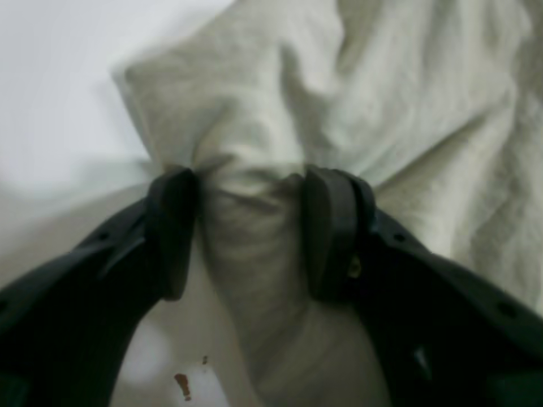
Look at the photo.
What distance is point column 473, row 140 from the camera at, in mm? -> 135 millimetres.
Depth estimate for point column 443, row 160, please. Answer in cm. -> 12.9 centimetres.
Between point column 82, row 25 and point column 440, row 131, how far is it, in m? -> 0.141 metres.
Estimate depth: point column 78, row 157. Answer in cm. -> 10.1 centimetres.
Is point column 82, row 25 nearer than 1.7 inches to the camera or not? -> No.
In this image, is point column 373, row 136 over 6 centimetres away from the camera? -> Yes.
